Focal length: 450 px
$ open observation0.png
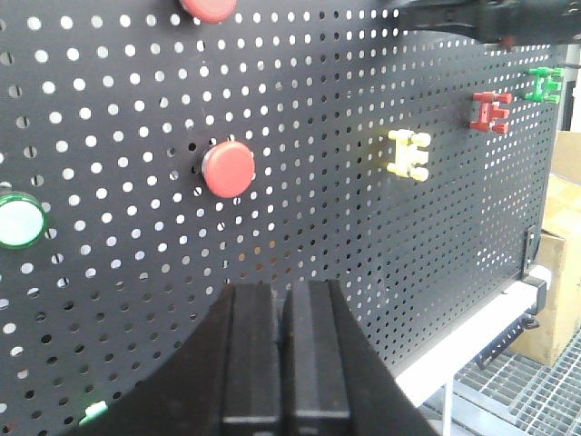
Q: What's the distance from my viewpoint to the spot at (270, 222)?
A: The distance from the camera to the spot at (270, 222) is 36.3 centimetres.
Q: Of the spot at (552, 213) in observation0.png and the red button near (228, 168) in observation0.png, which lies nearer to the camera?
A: The nearer to the camera, of the spot at (552, 213) in observation0.png and the red button near (228, 168) in observation0.png, is the red button near (228, 168) in observation0.png.
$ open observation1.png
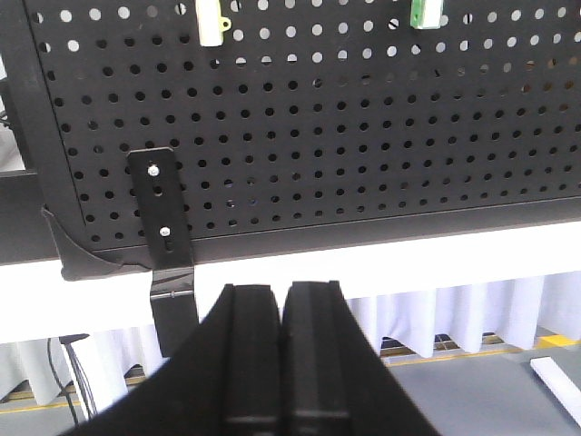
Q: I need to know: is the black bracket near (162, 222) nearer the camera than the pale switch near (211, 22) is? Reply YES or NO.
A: NO.
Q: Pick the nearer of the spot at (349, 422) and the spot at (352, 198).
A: When the spot at (349, 422) and the spot at (352, 198) are compared by distance to the camera, the closer is the spot at (349, 422).
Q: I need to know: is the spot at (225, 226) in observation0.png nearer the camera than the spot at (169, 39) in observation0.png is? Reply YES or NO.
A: NO.
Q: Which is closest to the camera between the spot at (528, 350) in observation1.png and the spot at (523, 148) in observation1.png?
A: Of the spot at (528, 350) in observation1.png and the spot at (523, 148) in observation1.png, the lower depth value goes to the spot at (523, 148) in observation1.png.
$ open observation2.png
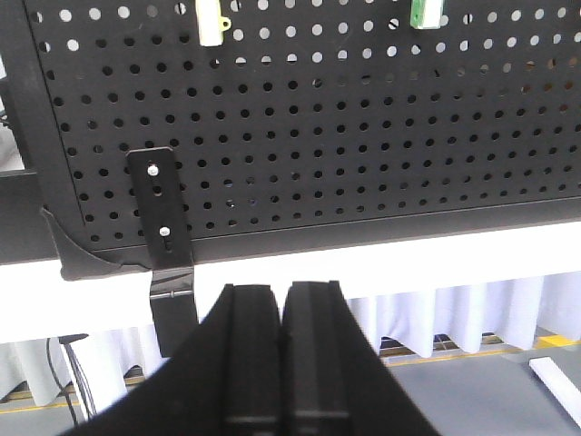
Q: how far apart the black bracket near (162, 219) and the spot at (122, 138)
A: In the real scene, the black bracket near (162, 219) and the spot at (122, 138) are separated by 6.1 centimetres, point to point.
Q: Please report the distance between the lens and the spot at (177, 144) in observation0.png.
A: The camera sees the spot at (177, 144) in observation0.png at a depth of 29.8 centimetres.
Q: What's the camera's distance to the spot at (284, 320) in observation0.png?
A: The spot at (284, 320) in observation0.png lies at roughly 9.7 centimetres from the camera.
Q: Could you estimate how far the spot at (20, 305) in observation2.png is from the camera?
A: The z-distance from the camera to the spot at (20, 305) in observation2.png is 31.6 centimetres.
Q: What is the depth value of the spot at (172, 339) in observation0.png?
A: The distance from the camera to the spot at (172, 339) in observation0.png is 32.6 centimetres.
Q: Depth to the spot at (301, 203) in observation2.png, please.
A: The picture puts the spot at (301, 203) in observation2.png at a depth of 32.3 centimetres.
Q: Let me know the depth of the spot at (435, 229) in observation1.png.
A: Seen from the camera, the spot at (435, 229) in observation1.png lies at a depth of 34.9 centimetres.
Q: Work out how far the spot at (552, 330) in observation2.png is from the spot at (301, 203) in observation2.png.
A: The actual distance between the spot at (552, 330) in observation2.png and the spot at (301, 203) in observation2.png is close to 142.8 centimetres.
